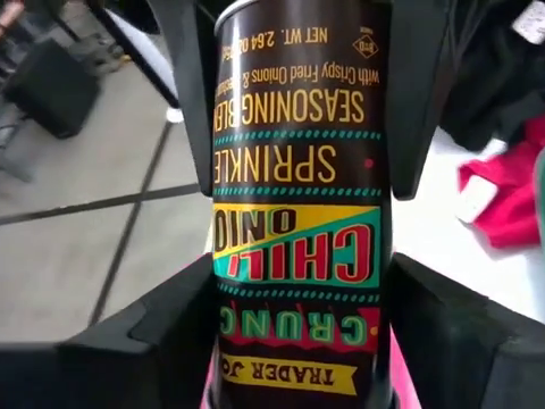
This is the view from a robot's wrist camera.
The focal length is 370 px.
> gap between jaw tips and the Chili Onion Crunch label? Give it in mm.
approx. 40 millimetres
